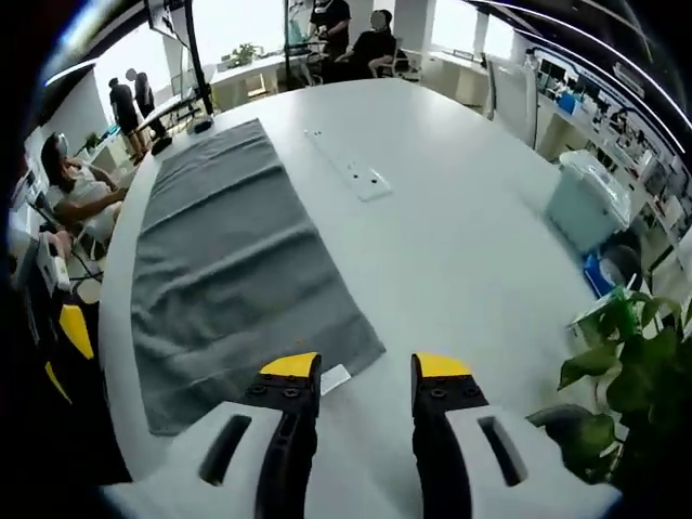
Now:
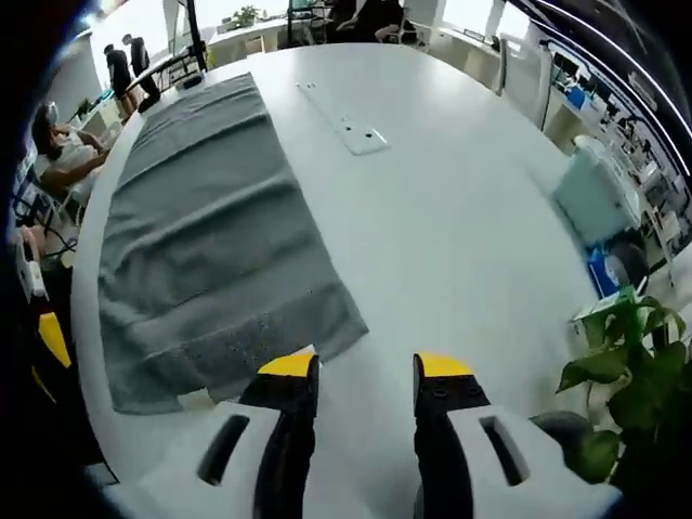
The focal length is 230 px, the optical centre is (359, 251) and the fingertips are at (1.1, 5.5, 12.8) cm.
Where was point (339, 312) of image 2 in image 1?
[361, 337]
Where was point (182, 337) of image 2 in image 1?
[224, 366]
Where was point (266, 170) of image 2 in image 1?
[289, 219]
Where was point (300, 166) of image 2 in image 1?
[316, 213]
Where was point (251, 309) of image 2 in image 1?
[284, 340]
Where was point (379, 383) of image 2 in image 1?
[396, 392]
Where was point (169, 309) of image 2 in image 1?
[209, 342]
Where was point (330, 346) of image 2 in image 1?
[355, 364]
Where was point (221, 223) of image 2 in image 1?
[253, 267]
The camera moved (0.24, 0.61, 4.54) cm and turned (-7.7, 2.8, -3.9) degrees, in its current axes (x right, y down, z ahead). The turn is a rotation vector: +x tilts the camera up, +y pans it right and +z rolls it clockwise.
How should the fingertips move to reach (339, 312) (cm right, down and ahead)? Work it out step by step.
In image 1: (361, 337)
Lens distortion: small
Corrected for the turn = (361, 337) rotated by (7.7, -2.8, 3.9) degrees = (345, 303)
Parallax in y = 303 - 312 = -9 px, too small to triangulate
Depth by eye ≈ 18.9 cm
Right of the camera ≈ -1.7 cm
Down from the camera ≈ 5.2 cm
From the fingertips = (right, down, depth) - fingertips = (-1.7, 5.2, 18.9) - (1.1, 5.5, 12.8) = (-2.8, -0.3, 6.1) cm
Would closing now pinch that exact spot? no
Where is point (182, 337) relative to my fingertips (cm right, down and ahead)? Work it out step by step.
In image 1: (224, 366)
Lens distortion: too large to triangulate
Depth by eye ≈ 15.8 cm
Right of the camera ≈ -17.0 cm
Down from the camera ≈ 8.3 cm
From the fingertips = (right, down, depth) - fingertips = (-17.0, 8.3, 15.8) - (1.1, 5.5, 12.8) = (-18.1, 2.8, 3.0) cm
Would closing now pinch that exact spot? no
